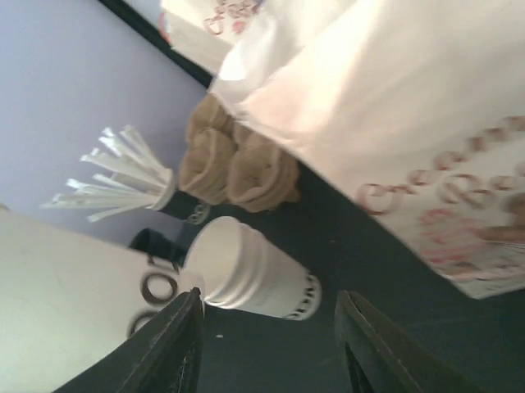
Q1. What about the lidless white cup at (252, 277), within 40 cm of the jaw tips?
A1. Yes

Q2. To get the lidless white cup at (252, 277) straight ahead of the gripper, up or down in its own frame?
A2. Down

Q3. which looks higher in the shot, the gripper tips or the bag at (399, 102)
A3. The bag at (399, 102)

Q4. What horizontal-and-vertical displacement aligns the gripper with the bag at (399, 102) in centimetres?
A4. Right by 4.8 cm, then up by 5.2 cm

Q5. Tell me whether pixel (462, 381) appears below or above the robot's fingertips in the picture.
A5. Below

